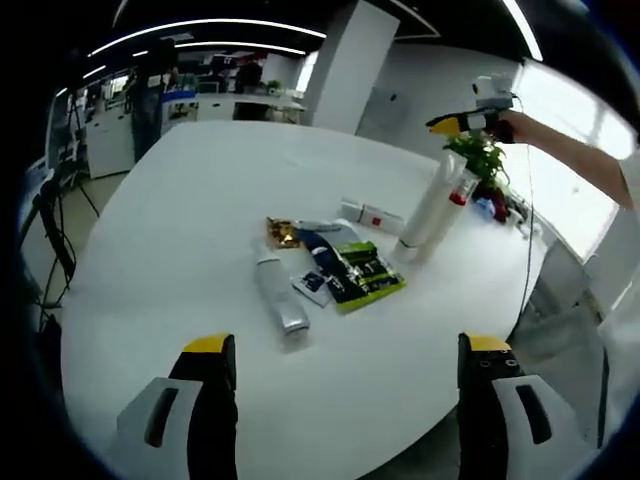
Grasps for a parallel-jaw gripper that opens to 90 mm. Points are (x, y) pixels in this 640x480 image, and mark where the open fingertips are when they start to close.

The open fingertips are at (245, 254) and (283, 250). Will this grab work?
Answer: No

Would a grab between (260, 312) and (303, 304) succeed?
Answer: Yes

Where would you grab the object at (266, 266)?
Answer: [[250, 290], [294, 281]]

